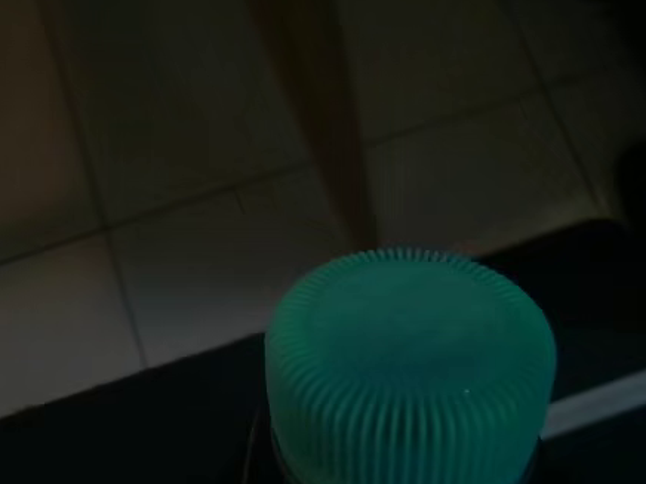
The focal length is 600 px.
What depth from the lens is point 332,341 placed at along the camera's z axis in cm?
6.7

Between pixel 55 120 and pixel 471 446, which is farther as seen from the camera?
pixel 55 120

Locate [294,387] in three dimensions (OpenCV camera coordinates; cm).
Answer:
(-0.3, 1.6, 6.4)

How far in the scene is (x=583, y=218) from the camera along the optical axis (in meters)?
0.568

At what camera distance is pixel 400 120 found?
0.585 metres

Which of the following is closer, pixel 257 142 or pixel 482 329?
pixel 482 329

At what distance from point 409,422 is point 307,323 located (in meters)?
0.017

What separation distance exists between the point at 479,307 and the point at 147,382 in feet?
1.631

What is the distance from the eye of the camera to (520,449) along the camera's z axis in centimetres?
6.3

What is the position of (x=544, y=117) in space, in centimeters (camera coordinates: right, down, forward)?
(22.0, -12.3, 60.3)

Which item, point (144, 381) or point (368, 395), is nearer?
point (368, 395)

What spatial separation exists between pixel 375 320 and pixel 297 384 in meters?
0.012

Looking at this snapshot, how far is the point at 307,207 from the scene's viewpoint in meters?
0.558

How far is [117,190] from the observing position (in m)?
0.572

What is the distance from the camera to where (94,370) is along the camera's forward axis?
0.528 meters

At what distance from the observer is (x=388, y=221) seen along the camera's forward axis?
55.6 centimetres

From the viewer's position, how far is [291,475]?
0.219 ft

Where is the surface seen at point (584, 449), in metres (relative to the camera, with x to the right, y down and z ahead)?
(0.220, 0.174, 0.492)

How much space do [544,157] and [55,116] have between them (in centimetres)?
47.7

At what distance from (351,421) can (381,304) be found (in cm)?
1.6

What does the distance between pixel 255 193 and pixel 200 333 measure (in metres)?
0.139
